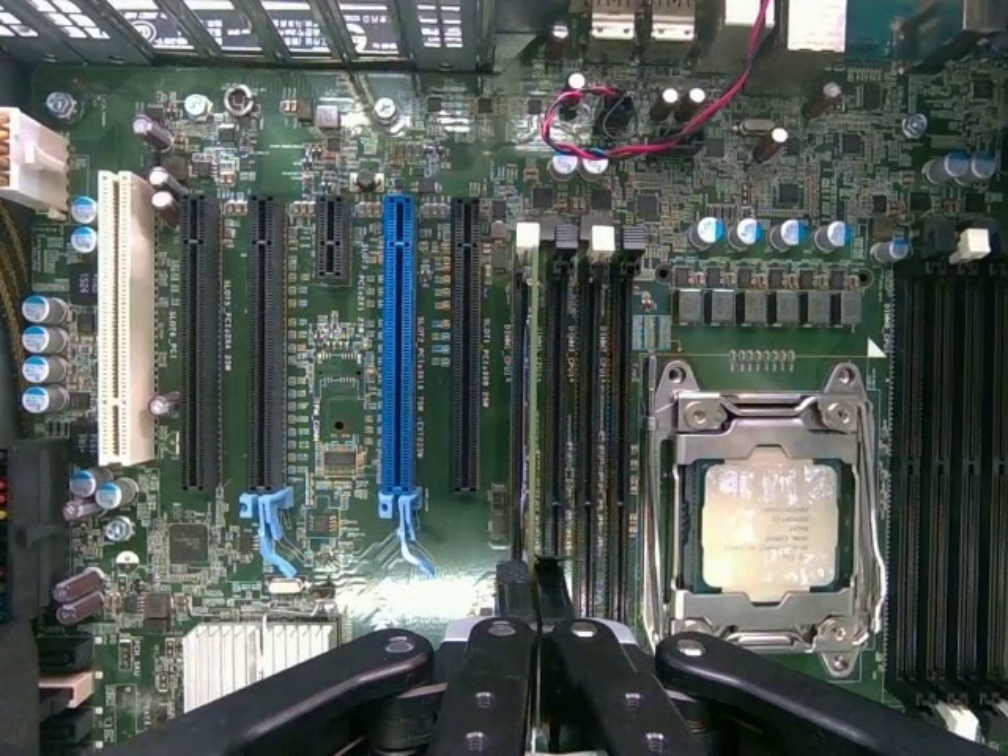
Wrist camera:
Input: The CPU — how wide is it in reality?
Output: 0.044 m
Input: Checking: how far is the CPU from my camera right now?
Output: 0.194 m
